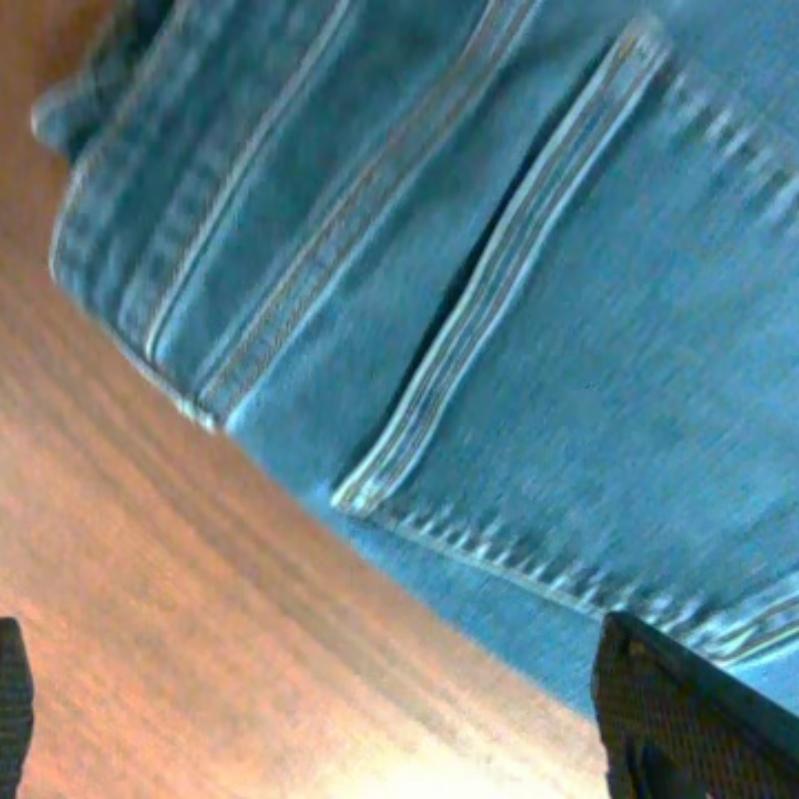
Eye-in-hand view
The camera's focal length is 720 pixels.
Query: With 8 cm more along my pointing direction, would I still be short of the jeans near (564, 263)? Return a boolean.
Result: true
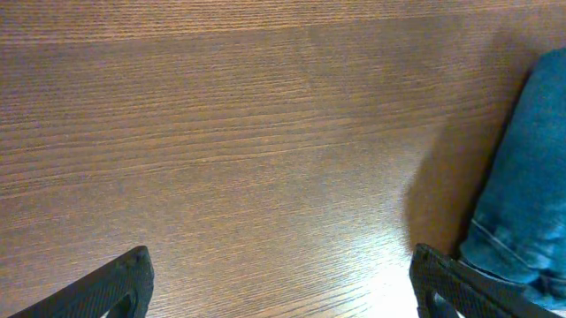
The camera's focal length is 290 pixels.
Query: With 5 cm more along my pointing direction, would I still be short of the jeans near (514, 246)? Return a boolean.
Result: true
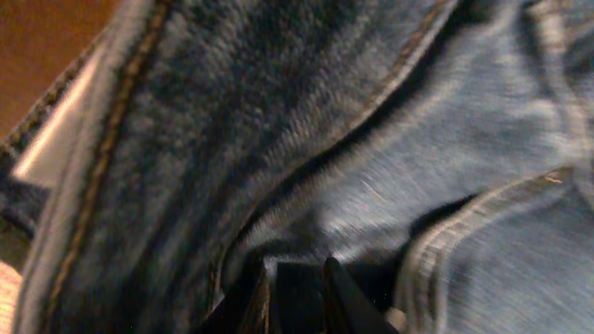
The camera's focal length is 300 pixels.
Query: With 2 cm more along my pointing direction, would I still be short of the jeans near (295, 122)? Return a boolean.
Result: true
